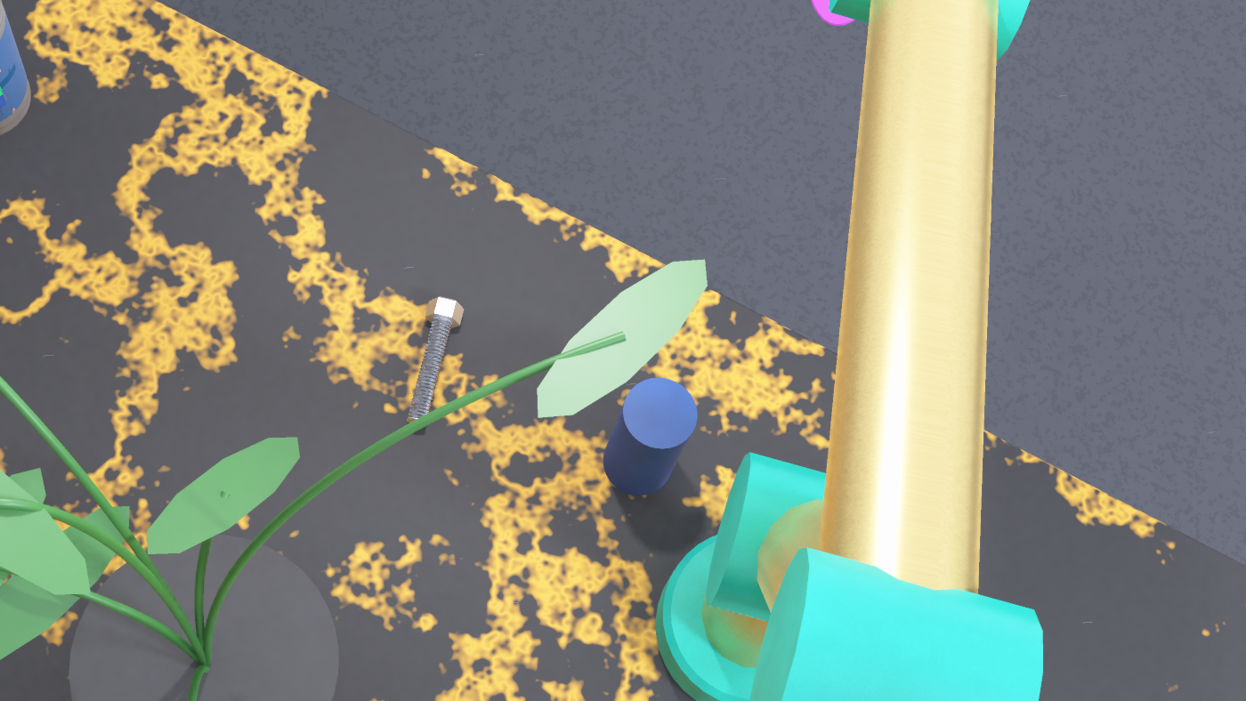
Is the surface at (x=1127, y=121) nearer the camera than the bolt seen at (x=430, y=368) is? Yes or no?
no
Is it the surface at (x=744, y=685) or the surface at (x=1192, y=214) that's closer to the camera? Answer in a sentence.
Comparing the surface at (x=744, y=685) and the surface at (x=1192, y=214), the smaller distance from the camera belongs to the surface at (x=744, y=685).
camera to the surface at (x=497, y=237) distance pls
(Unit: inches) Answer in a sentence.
The surface at (x=497, y=237) appears at a camera distance of 44.9 inches.
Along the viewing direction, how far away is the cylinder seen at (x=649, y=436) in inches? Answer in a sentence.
The distance from the camera to the cylinder seen at (x=649, y=436) comes out to 39.8 inches.
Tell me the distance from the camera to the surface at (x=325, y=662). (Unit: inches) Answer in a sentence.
The surface at (x=325, y=662) lies at roughly 36.0 inches from the camera.
